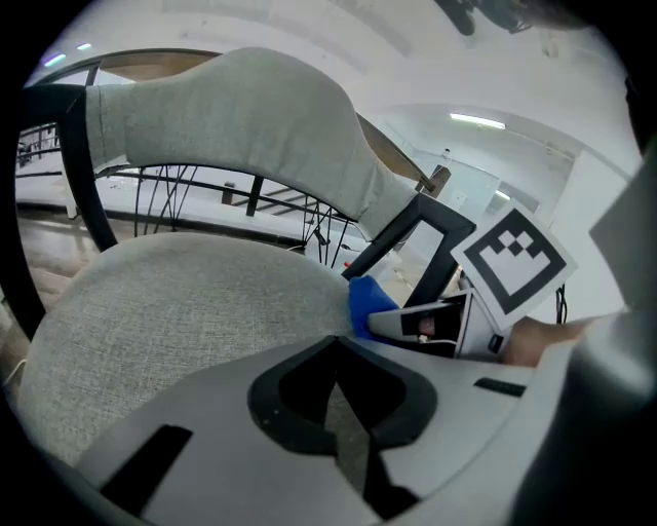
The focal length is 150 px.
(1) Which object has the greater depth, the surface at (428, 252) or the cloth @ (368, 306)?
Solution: It's the surface at (428, 252).
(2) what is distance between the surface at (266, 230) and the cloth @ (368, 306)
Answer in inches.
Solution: The distance is about 38.0 inches.
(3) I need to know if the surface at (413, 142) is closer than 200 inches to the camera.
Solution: Yes.
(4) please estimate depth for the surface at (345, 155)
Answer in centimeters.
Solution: It's roughly 26.8 centimeters from the lens.
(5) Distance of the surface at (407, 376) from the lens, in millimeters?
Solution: Roughly 54 millimeters from the viewpoint.
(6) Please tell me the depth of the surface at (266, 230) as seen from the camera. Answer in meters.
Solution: Somewhere near 0.976 meters.
